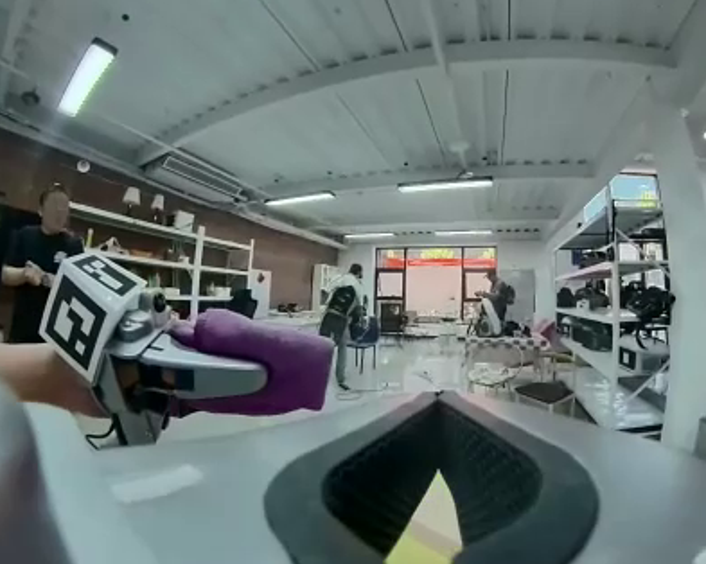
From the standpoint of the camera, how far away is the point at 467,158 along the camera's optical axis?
2789 millimetres

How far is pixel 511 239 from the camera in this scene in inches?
161.74

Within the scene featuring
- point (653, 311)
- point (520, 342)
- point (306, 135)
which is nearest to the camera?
point (653, 311)

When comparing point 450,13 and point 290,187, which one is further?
point 290,187

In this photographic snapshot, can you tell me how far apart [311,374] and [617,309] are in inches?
83.14

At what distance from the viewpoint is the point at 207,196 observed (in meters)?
4.31

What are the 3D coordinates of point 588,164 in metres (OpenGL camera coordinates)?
(2.743, 1.430, -2.239)

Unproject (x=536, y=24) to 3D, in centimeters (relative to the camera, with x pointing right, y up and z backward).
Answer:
(99.0, 160.6, -97.0)

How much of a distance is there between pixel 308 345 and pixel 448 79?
2.01 metres

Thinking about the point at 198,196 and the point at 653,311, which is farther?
the point at 198,196

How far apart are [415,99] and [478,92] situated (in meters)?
0.55

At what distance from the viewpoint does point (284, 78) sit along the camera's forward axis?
200.1 cm

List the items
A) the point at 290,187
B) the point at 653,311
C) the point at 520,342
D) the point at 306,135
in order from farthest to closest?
1. the point at 290,187
2. the point at 306,135
3. the point at 520,342
4. the point at 653,311

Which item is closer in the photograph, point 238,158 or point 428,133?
point 428,133

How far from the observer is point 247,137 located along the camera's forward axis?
2969mm

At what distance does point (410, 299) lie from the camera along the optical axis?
479.7 cm

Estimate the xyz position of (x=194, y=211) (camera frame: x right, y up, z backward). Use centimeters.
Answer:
(-258.2, 106.4, -428.8)

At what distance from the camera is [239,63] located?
6.107ft

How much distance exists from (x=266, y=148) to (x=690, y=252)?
13.902 ft

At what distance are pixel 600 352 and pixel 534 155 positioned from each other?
231.7cm

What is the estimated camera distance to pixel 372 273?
201.62 inches

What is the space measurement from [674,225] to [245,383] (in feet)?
7.89

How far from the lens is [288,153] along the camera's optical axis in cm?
330.0
